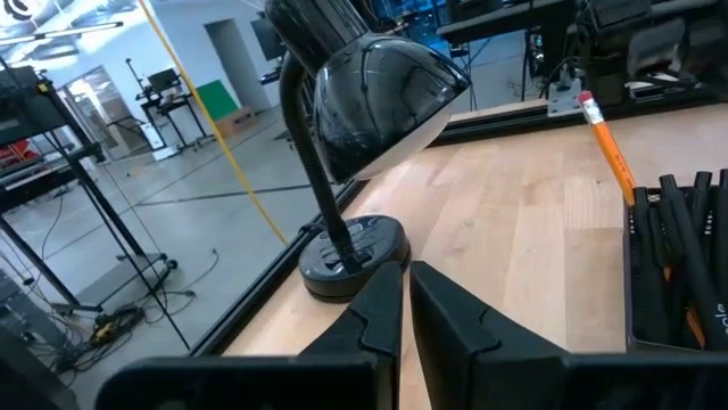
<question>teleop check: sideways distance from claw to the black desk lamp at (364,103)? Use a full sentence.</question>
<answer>The arm's lateral step to align the jaws with the black desk lamp at (364,103) is 1.2cm left.</answer>
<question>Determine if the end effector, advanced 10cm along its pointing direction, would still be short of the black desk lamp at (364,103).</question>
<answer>yes</answer>
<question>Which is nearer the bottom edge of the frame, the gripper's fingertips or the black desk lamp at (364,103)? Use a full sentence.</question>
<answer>The gripper's fingertips are nearer the bottom of the frame than the black desk lamp at (364,103).</answer>
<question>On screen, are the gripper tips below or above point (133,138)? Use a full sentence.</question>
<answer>The gripper tips appear below point (133,138) in the 2D image.</answer>
